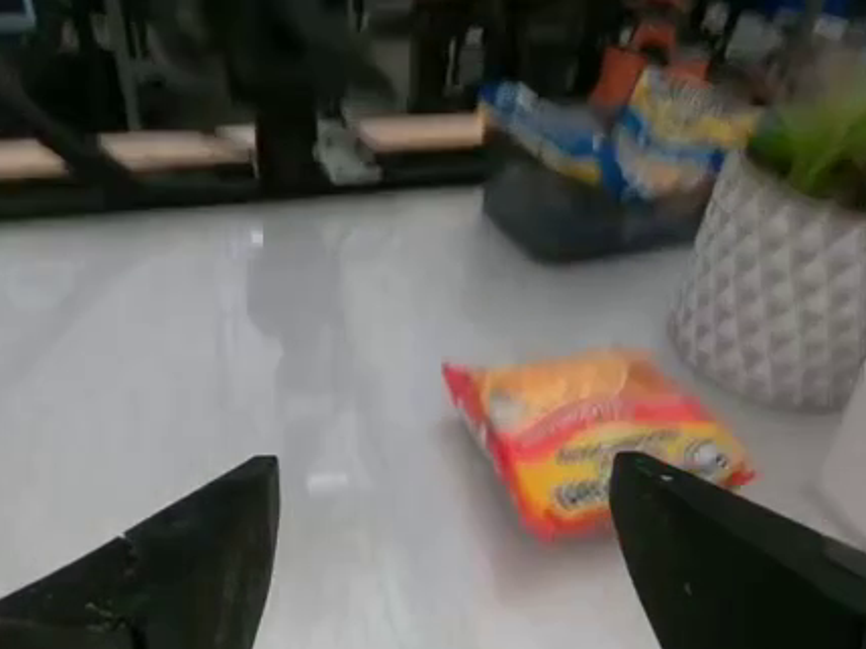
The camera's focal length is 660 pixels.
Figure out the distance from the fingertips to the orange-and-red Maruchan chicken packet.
25.2 cm.
